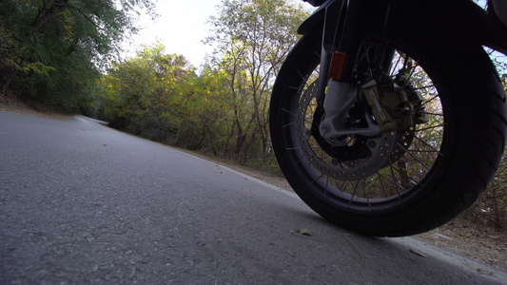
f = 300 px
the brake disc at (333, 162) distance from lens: 826 millimeters
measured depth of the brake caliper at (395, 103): 711 millimeters
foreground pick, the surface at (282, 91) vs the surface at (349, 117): The surface at (349, 117)
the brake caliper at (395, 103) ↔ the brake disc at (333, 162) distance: 224 millimeters
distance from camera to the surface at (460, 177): 613 millimeters
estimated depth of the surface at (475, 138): 605 millimeters
